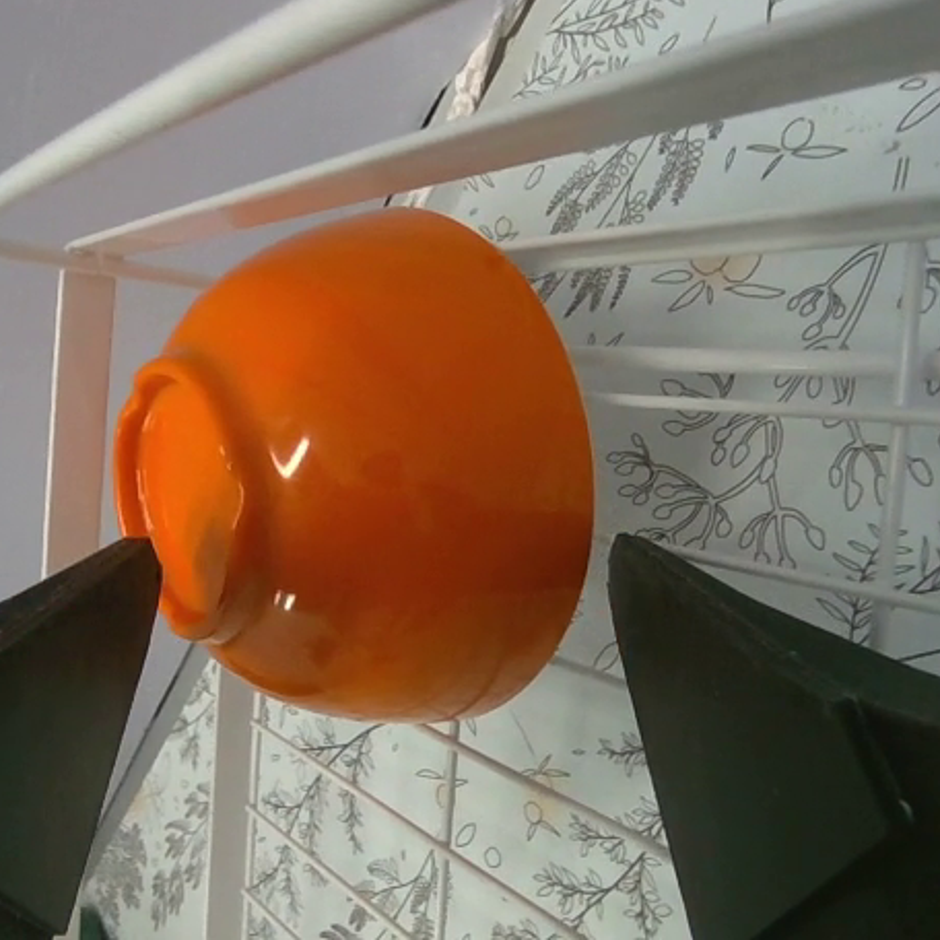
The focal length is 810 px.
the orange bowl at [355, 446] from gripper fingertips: 3cm
